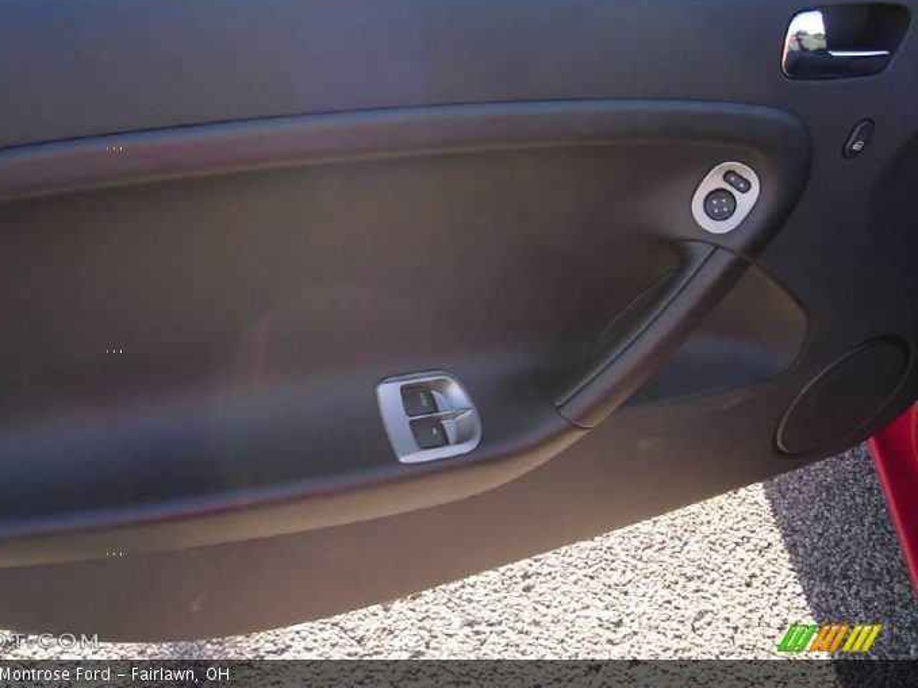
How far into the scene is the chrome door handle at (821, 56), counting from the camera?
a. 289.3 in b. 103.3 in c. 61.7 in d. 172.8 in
c.
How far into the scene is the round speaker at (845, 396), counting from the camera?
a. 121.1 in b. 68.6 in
b.
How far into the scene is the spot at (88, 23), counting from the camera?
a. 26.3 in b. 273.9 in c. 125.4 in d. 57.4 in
d.
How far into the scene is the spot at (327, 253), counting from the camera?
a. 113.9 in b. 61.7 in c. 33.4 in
b.
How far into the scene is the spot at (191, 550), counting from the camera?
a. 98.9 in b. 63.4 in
b.
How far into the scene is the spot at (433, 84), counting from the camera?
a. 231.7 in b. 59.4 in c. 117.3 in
b.
